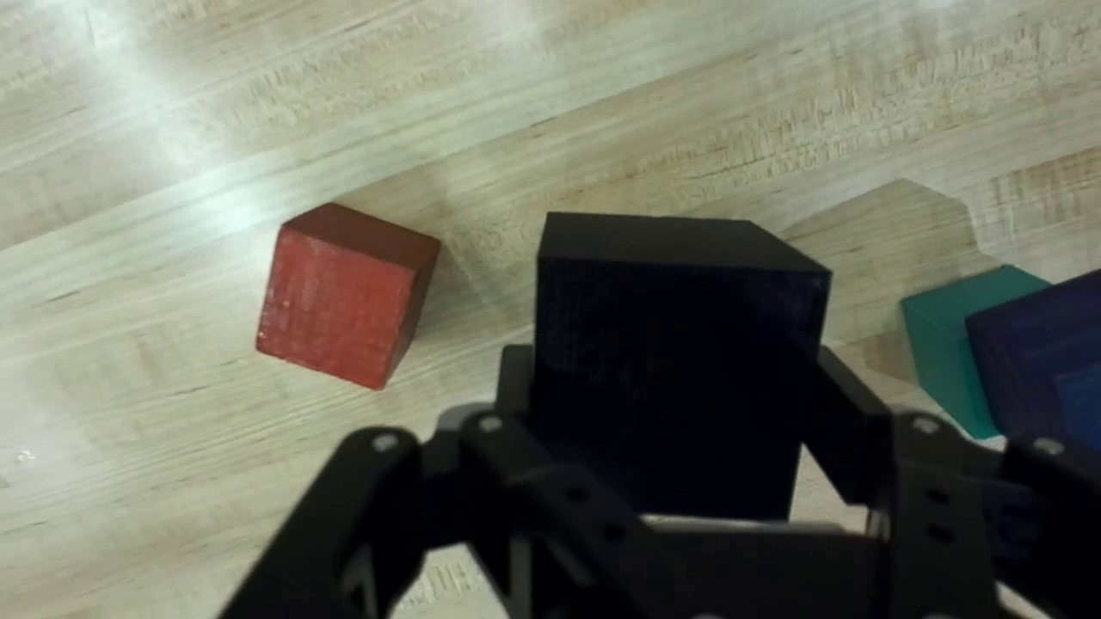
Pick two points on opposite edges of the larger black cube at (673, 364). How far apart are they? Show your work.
True size ≈ 6.3 cm
Opposite edges: (535, 355), (809, 374)
Size in pixels = sqrt((809 - 535)^2 + (374 - 355)^2) = 275 px
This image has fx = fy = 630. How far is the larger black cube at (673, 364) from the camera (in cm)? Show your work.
Depth = focal length * true size / size in pixels = 630 * 6.3 / 275 = 14.4 cm
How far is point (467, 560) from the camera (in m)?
0.323
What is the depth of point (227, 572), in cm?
33.7
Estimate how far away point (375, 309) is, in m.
0.228
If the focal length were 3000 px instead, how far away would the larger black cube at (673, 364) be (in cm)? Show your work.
Depth = focal length * true size / size in pixels = 3000 * 6.3 / 275 = 68.7 cm
